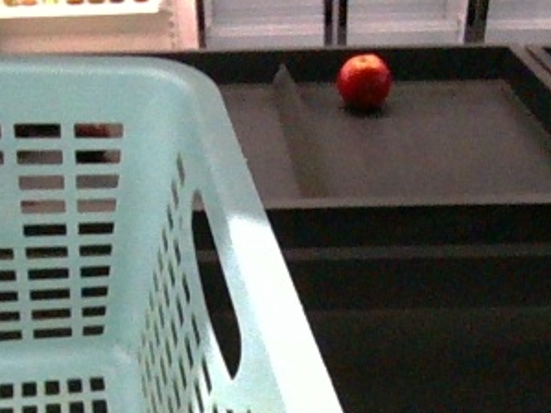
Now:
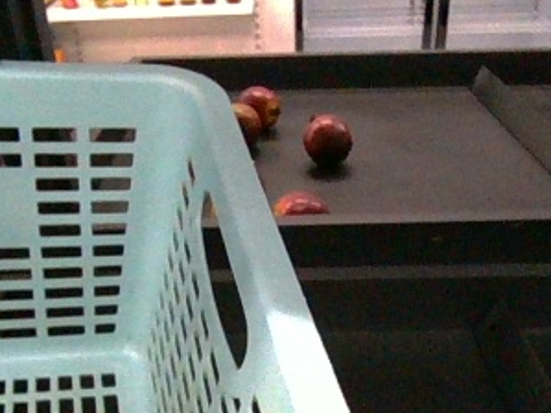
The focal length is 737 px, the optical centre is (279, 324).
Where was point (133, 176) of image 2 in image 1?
[120, 173]
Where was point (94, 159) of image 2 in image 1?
[80, 156]
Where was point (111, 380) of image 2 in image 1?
[100, 384]
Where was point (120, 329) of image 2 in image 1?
[109, 330]
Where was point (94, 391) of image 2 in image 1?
[83, 396]
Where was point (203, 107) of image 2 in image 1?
[194, 102]
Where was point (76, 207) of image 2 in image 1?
[61, 206]
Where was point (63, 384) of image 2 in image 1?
[50, 388]
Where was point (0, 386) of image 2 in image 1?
out of view
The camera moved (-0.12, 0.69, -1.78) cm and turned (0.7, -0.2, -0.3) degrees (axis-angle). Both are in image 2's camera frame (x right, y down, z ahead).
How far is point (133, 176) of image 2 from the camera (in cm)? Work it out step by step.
In image 1: (120, 173)
Lens distortion: small
Without the rotation = (120, 173) rotated by (-0.7, 0.2, 0.3) degrees = (124, 182)
Disparity in x = 124 − 133 = -9 px, too small to triangulate
Depth ≈ 42.5 cm
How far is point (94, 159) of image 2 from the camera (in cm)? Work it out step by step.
In image 1: (80, 156)
Lens distortion: small
Without the rotation = (80, 156) rotated by (-0.7, 0.2, 0.3) degrees = (84, 165)
Disparity in x = 84 − 94 = -10 px
Pixels from centre = 84 − 279 = -195 px
Depth = (focal length × move right − pixels from centre × move ahead) / disparity = (737 × (-0.12) − (-195) × (-1.78)) / (-10) = (-88.44 − 347.1) / (-10) = -435.54 / (-10) = 43.6 cm
